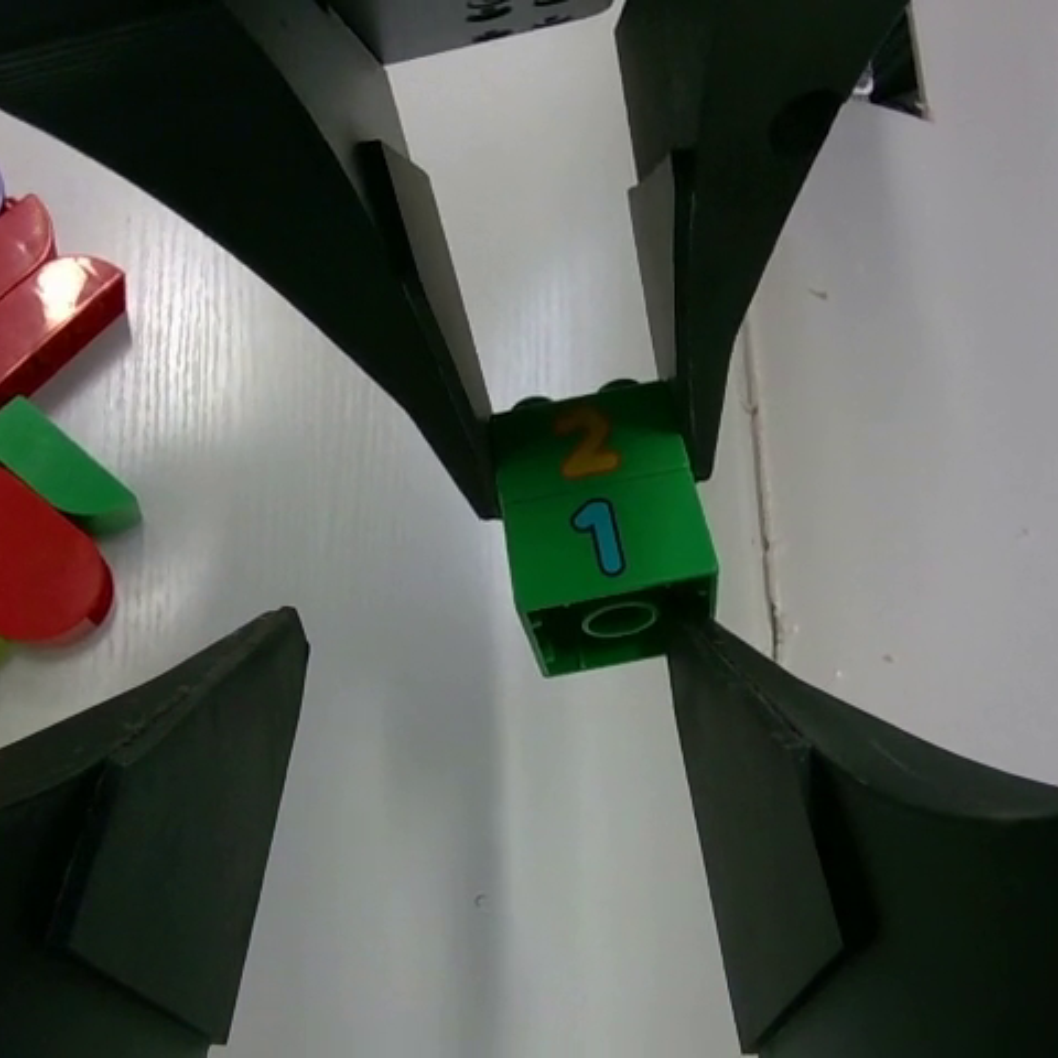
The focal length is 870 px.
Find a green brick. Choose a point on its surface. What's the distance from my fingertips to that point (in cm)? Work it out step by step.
Where the fingertips would meet: pixel (485, 638), depth ≈ 14.9 cm
Green brick: pixel (583, 605), depth ≈ 14.0 cm
Forward = object depth - fingertip depth = 14.0 - 14.9 = -0.9 cm
Right of the fingertips ≈ 1.6 cm
Down from the fingertips ≈ -0.7 cm
Distance = sqrt(forward^2 + right^2 + down^2) = sqrt((-0.9)^2 + 1.6^2 + (-0.7)^2) = 2.0 cm
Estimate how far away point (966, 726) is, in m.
0.395
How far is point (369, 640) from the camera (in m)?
0.319
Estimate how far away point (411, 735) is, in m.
0.316
